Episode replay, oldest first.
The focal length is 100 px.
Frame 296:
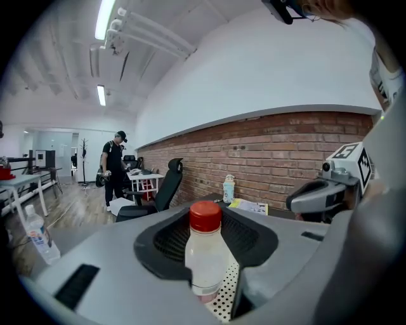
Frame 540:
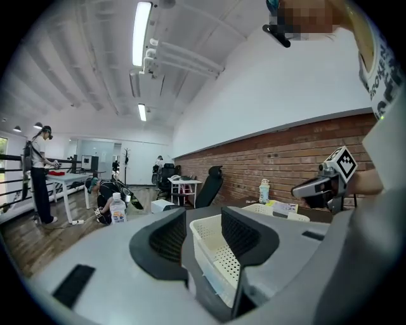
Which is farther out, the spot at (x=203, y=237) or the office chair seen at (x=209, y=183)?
It would be the office chair seen at (x=209, y=183).
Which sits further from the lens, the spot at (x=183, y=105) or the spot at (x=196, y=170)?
It's the spot at (x=183, y=105).
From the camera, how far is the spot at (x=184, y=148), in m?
About 2.784 metres.
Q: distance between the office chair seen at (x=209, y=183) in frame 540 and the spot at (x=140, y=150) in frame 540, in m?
Approximately 4.143 metres.
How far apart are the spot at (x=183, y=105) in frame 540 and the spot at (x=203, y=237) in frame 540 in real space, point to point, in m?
They're about 3.567 metres apart.
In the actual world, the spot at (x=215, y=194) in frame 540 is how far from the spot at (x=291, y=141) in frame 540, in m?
It comes to 0.936 metres.
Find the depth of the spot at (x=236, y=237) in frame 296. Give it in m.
The camera is 0.067 metres from the spot at (x=236, y=237) in frame 296.
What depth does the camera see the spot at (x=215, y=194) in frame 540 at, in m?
Somewhere near 1.056 metres.
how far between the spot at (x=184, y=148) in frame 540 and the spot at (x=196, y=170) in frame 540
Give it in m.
Best guess: 0.855 metres.
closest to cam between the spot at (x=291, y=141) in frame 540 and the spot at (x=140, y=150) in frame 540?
The spot at (x=291, y=141) in frame 540 sits closer.
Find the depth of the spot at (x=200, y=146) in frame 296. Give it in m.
Around 1.087 metres.
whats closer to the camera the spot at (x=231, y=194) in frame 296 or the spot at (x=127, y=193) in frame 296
The spot at (x=231, y=194) in frame 296 is closer to the camera.
